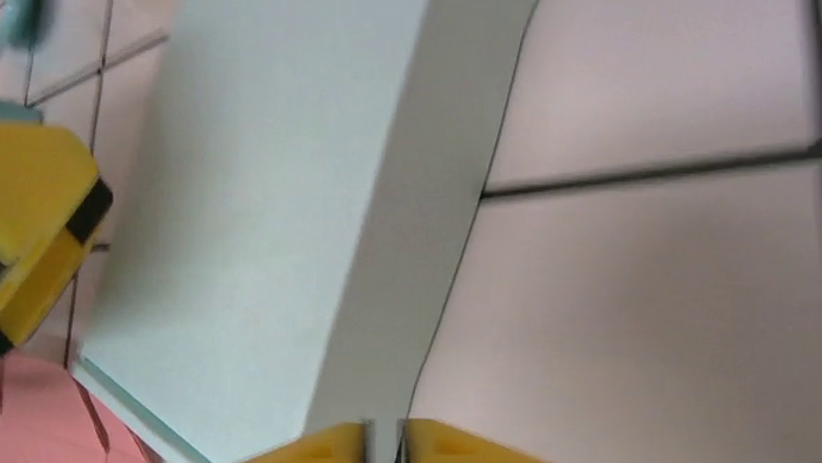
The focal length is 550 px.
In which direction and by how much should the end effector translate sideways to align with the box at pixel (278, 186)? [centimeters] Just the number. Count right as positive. -2.6
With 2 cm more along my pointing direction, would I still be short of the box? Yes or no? yes
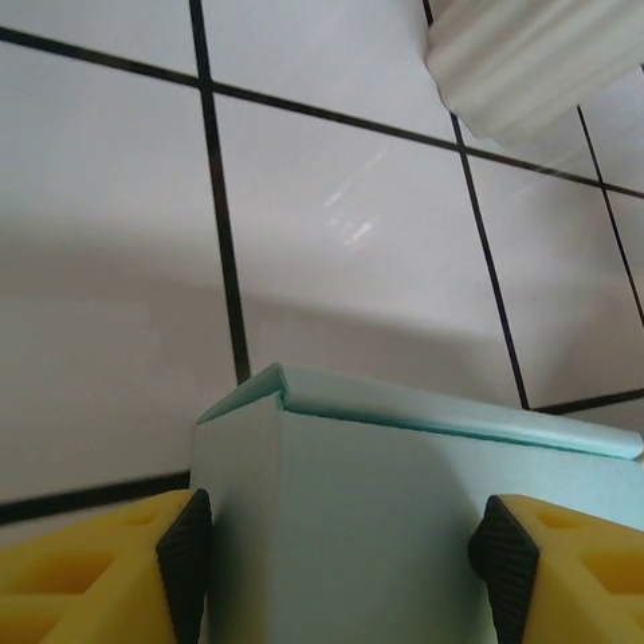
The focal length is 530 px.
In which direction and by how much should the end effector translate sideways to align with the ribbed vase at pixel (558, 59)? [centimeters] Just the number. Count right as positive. +6.8
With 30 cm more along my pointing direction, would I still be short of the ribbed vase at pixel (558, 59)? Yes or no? no
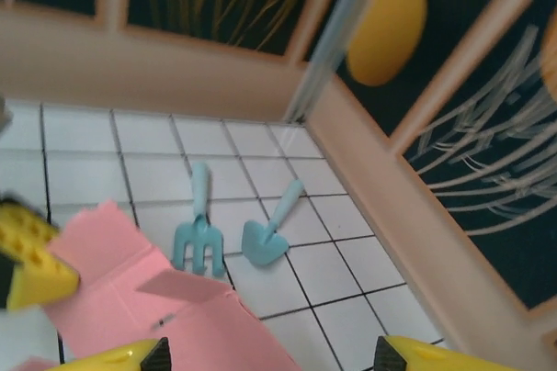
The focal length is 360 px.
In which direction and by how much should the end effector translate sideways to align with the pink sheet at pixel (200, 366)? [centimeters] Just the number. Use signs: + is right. -4.4
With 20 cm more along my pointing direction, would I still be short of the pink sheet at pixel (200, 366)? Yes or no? no
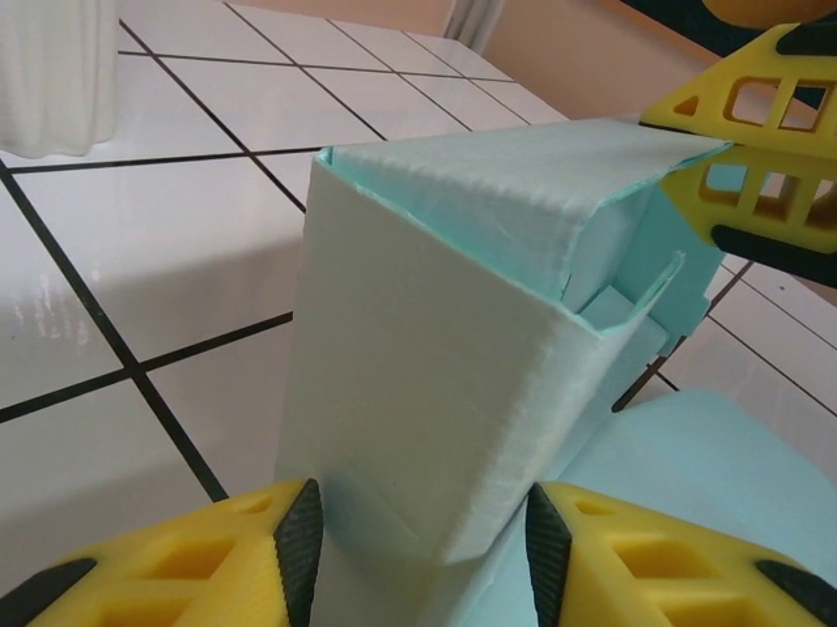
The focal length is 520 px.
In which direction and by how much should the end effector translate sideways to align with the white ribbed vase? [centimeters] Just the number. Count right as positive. -12.7
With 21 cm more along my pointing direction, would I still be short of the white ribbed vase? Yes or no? no
